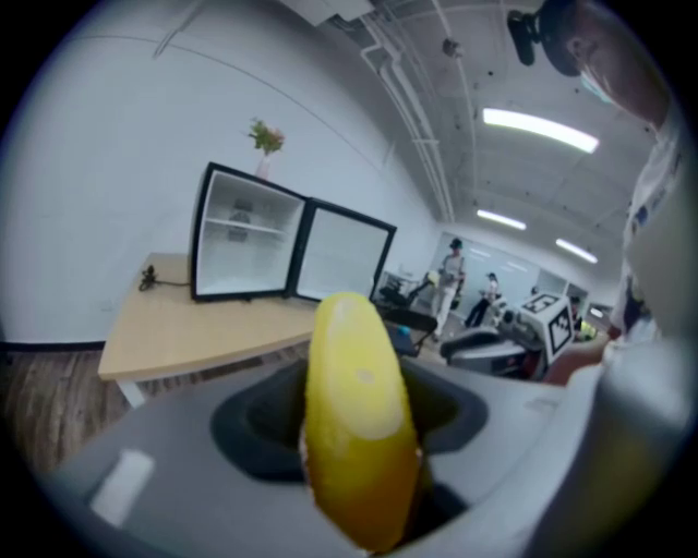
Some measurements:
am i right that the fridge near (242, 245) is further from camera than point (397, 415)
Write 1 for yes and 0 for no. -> 1
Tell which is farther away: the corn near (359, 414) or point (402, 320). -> point (402, 320)
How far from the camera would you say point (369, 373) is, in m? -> 0.091
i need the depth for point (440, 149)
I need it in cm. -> 229.2
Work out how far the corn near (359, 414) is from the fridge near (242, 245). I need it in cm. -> 85.4
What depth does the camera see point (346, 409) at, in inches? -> 3.2
